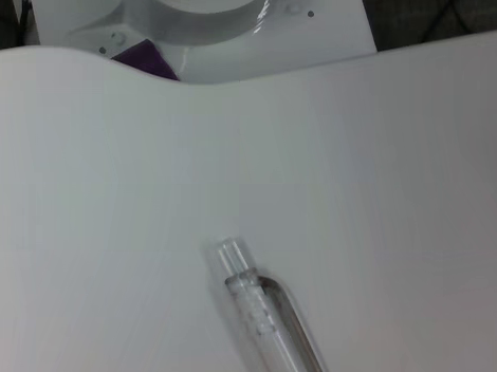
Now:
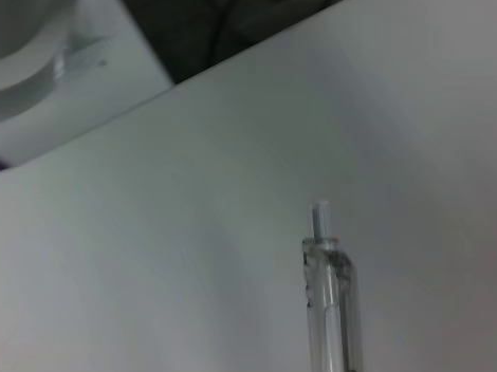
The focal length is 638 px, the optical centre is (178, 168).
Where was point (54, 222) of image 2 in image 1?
[236, 152]
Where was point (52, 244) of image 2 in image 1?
[227, 174]
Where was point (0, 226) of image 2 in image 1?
[181, 138]
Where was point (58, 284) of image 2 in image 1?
[221, 218]
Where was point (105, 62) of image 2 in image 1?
[313, 14]
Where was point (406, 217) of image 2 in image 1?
out of view
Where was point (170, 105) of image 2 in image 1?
[404, 62]
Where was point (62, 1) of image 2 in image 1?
out of view
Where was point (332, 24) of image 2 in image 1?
out of view
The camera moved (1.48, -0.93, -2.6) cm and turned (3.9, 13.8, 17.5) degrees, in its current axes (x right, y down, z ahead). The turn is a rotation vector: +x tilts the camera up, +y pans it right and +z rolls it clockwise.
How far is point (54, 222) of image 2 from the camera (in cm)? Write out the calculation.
Match in image 1: (236, 152)
Lens distortion: small
Corrected for the turn = (236, 152) rotated by (-3.9, -13.8, -17.5) degrees = (83, 202)
Disparity in x = 83 - 54 = 29 px
Pixels from centre = 83 - 178 = -95 px
Depth = (focal length * move right - pixels from centre * move ahead) / disparity = (638 * 1.48 - (-95) * (-2.6)) / 29 = (944.24 - 247) / 29 = 697.24 / 29 = 24.0 cm
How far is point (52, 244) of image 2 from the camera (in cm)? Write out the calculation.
Match in image 1: (227, 174)
Lens distortion: small
Corrected for the turn = (227, 174) rotated by (-3.9, -13.8, -17.5) degrees = (81, 226)
Disparity in x = 81 - 52 = 29 px
Pixels from centre = 81 - 178 = -97 px
Depth = (focal length * move right - pixels from centre * move ahead) / disparity = (638 * 1.48 - (-97) * (-2.6)) / 29 = (944.24 - 252.2) / 29 = 692.04 / 29 = 23.9 cm
